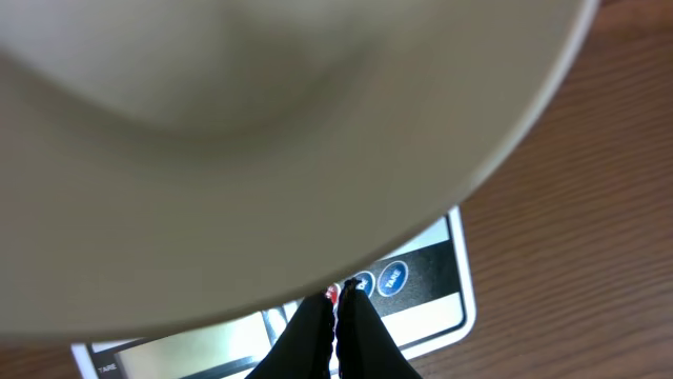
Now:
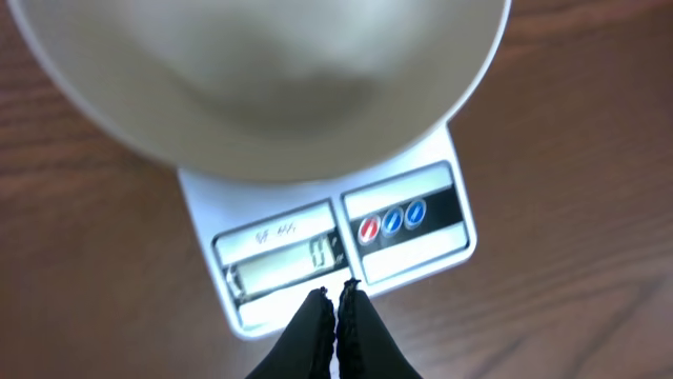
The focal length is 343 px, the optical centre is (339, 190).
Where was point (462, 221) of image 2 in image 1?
[458, 292]
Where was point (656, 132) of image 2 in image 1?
out of view
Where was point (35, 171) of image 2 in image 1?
out of view
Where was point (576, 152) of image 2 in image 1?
[610, 194]
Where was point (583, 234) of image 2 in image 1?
[610, 303]
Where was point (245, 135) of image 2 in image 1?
[111, 168]
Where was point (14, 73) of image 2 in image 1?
out of view
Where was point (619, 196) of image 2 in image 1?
[659, 254]
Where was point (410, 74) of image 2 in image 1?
[400, 82]
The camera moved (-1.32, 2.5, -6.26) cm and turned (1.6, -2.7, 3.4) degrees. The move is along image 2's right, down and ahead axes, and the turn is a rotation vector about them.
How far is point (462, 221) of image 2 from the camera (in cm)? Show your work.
Same point in image 1: (458, 292)
Lens distortion: small
Corrected for the turn = (458, 292) rotated by (-1.6, 2.7, -3.4) degrees = (484, 297)
Disparity in y = 297 - 221 = 76 px
Pixels from centre = 297 - 190 = 107 px
Depth = (focal length × move down - pixels from centre × move ahead) / disparity = (343 × 2.5 - 107 × (-6.26)) / 76 = (857.5 - (-669.82)) / 76 = 1527.32 / 76 = 20.1 cm
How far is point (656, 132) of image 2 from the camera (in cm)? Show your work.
Same point in image 1: out of view, so can't triangulate
Depth ≈ 24.0 cm
